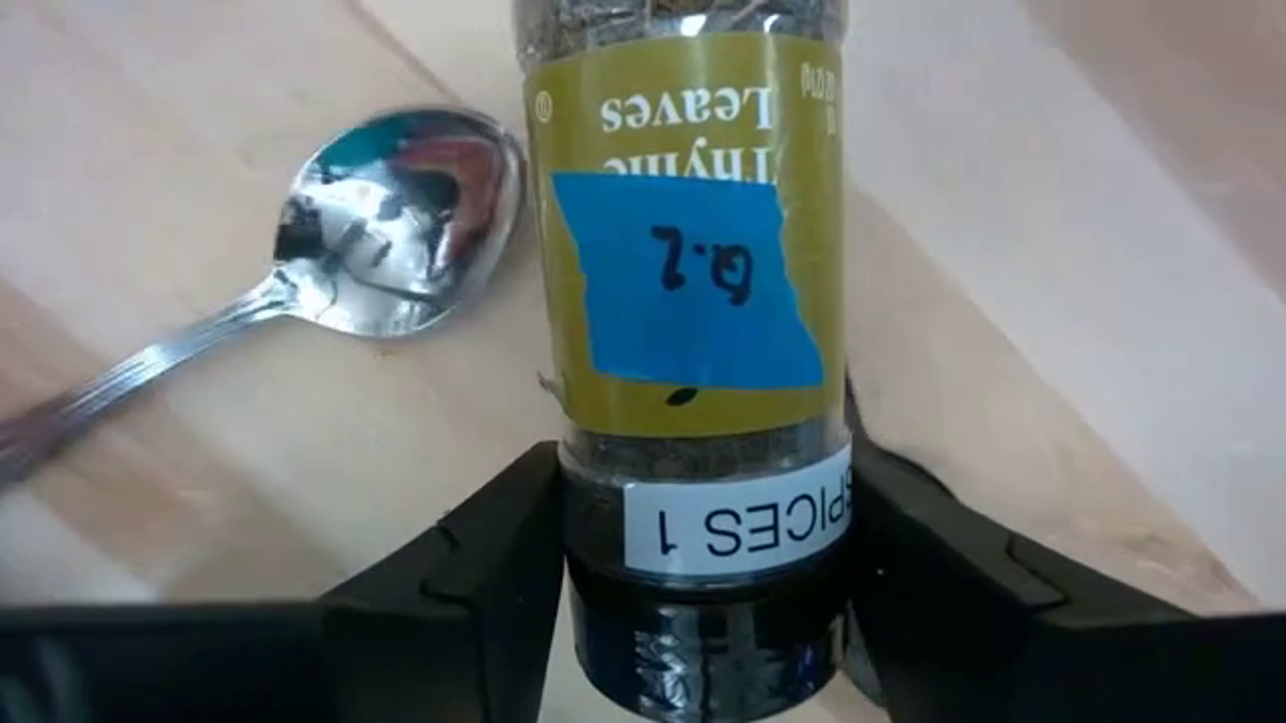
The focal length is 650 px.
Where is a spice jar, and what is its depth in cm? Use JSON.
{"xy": [686, 127], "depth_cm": 7.1}
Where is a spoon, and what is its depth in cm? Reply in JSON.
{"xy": [404, 203], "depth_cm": 11.3}
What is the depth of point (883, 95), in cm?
12.6
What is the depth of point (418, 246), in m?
0.115
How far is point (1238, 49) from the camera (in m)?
0.123
